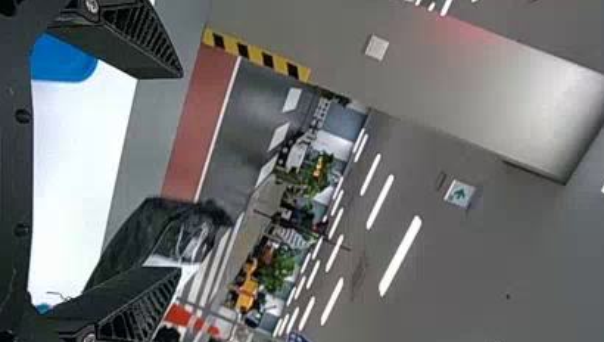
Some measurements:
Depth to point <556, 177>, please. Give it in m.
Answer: 2.10
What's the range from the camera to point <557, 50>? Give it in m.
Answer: 2.72
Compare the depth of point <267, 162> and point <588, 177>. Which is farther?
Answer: point <267, 162>
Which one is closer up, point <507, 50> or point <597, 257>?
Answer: point <597, 257>
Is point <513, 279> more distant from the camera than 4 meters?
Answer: No
